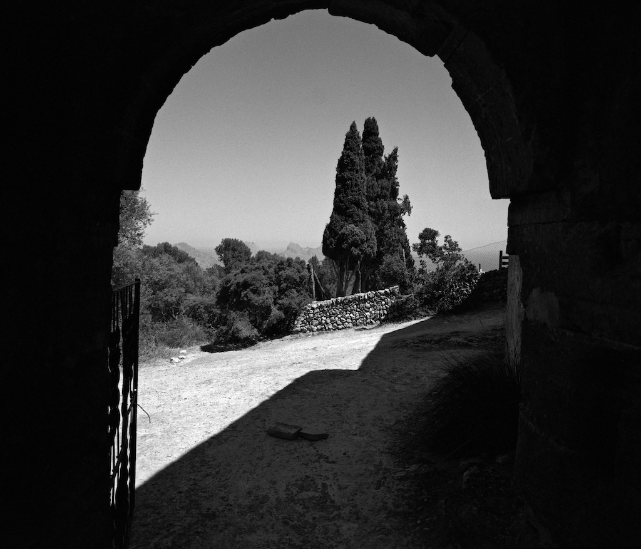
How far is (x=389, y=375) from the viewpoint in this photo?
7199mm

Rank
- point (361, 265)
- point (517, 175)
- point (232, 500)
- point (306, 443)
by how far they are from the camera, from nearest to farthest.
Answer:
point (517, 175), point (232, 500), point (306, 443), point (361, 265)

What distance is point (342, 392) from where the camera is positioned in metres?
6.61

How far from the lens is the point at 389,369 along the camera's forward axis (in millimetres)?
7574

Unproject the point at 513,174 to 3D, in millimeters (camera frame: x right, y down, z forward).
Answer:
(924, -476, 2041)

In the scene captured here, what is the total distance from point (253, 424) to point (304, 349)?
17.9 feet

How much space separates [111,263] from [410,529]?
2.86m

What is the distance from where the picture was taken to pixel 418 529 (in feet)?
10.5

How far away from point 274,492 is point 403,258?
822 inches

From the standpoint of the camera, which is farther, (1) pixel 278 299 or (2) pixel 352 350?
(1) pixel 278 299

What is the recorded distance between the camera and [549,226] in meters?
1.93

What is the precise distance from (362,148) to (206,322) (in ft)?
41.8

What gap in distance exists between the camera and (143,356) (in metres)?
10.2

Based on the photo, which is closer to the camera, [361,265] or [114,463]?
[114,463]

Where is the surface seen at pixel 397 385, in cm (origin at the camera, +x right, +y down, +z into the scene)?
(120, 174, 665)

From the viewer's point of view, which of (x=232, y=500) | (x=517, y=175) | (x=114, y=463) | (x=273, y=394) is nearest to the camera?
(x=517, y=175)

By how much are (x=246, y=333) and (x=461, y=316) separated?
7864mm

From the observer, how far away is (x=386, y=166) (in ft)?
78.5

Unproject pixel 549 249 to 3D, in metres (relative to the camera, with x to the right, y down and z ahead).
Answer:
(1.04, -0.11, 1.93)

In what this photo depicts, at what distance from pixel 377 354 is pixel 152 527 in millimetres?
6345

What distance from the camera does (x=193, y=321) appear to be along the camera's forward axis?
65.6 ft

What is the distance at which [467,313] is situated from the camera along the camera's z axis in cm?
1374

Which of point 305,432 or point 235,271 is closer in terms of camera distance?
point 305,432
